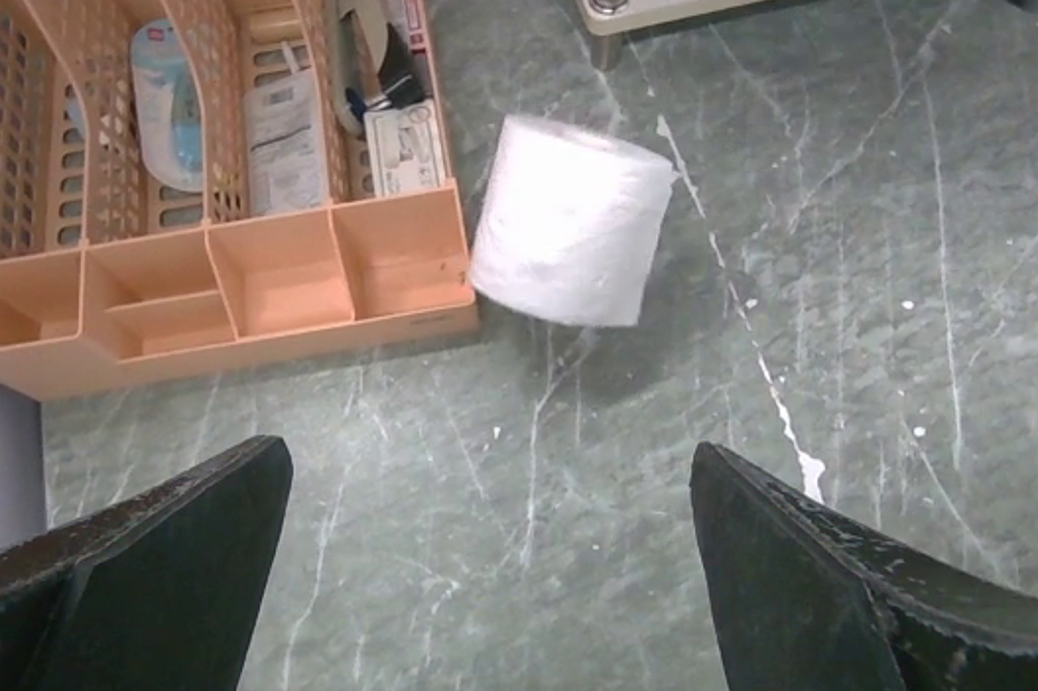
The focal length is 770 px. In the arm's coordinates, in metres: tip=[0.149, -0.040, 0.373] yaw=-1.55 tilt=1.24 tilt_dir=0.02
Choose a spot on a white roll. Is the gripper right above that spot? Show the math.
White roll: pixel (574, 197)
Going straight down, the gripper lands at: (534, 603)
Gap right in the picture ≈ 0.022 m
Gap up in the picture ≈ 0.199 m
Picture right, in the arm's axes = (cos(yaw), sin(yaw)) = (cos(-1.55), sin(-1.55)) = (0.021, -1.000)
Picture up, in the arm's axes = (-sin(yaw), cos(yaw)) = (1.000, 0.021)
Move = gap right × picture right + gap up × picture up = 0.022 × (0.021, -1.000) + 0.199 × (1.000, 0.021) = (0.199, -0.018) m
Target = tip + move = (0.149, -0.040) + (0.199, -0.018) = (0.348, -0.058) m
Distance to move = √(0.199² + (-0.018)²) = 0.200 m
Lined up (within 0.02 m)? 0.200 ≥ 0.02, so no
